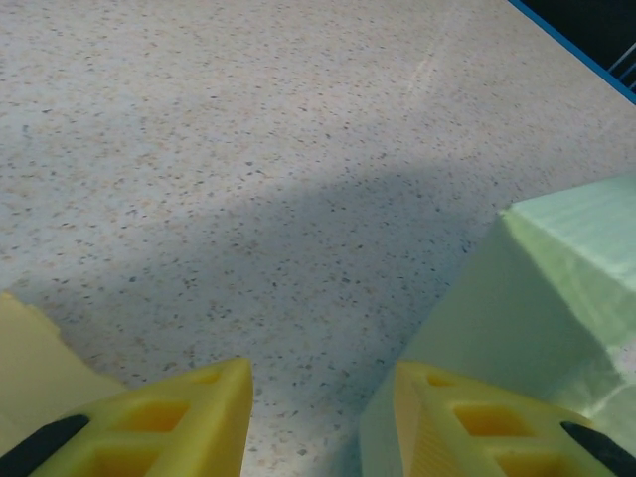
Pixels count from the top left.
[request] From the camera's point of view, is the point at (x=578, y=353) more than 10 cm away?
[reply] Nope.
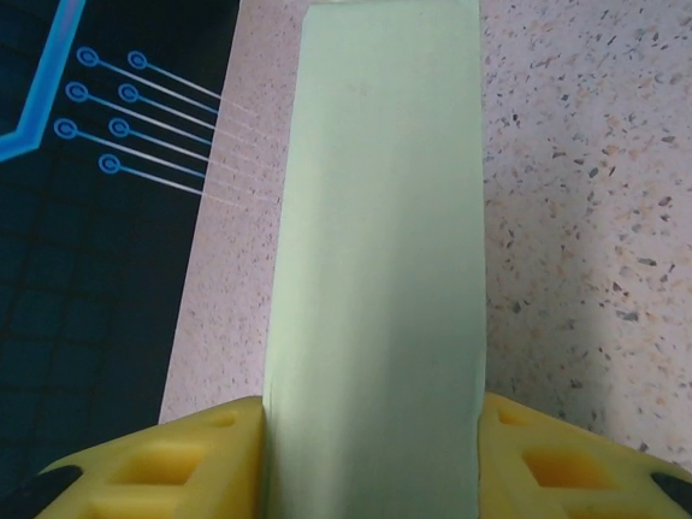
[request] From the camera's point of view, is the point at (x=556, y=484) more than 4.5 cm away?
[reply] Yep.
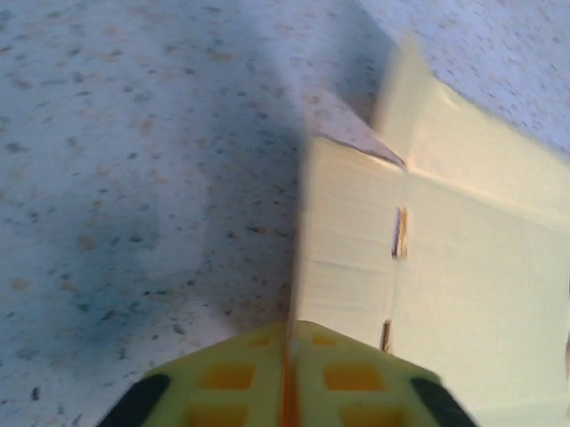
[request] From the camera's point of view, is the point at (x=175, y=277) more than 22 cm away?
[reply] Nope.
